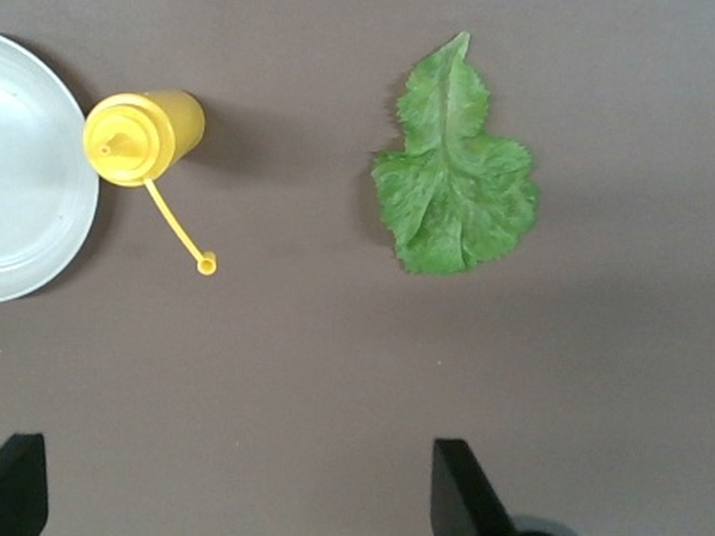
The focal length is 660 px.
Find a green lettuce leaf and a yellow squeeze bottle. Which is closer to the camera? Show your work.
Green lettuce leaf: at (457, 189), depth ≈ 46.6 cm
Yellow squeeze bottle: at (138, 133), depth ≈ 32.4 cm
Compare the depths: 32.4 < 46.6
Answer: yellow squeeze bottle
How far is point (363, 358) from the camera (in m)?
0.512
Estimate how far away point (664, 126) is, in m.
0.468
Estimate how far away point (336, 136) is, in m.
0.473
